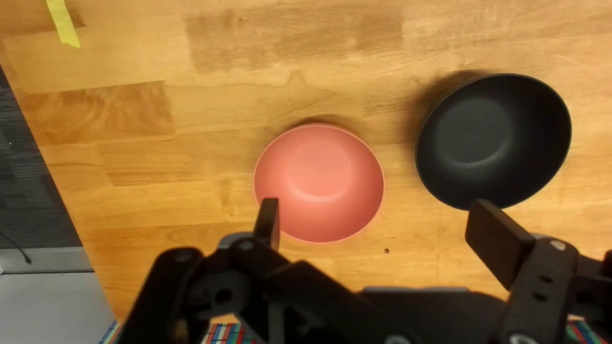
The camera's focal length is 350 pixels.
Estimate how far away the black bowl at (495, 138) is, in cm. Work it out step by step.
Physical span ~ 16.9 cm
Opposite edges: (457, 89), (530, 197)
Span in the image = sqrt((530 - 457)**2 + (197 - 89)**2) = 130 px
Depth = focal length * physical span / span in the image = 350 * 16.9 / 130 = 45.5 cm
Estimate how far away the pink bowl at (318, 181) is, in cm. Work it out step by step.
Physical span ~ 17.4 cm
Opposite edges: (281, 134), (358, 231)
Span in the image = sqrt((358 - 281)**2 + (231 - 134)**2) = 124 px
Depth = focal length * physical span / span in the image = 350 * 17.4 / 124 = 49.1 cm
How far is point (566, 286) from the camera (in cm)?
8.9
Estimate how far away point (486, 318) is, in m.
0.085
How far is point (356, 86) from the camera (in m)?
0.467
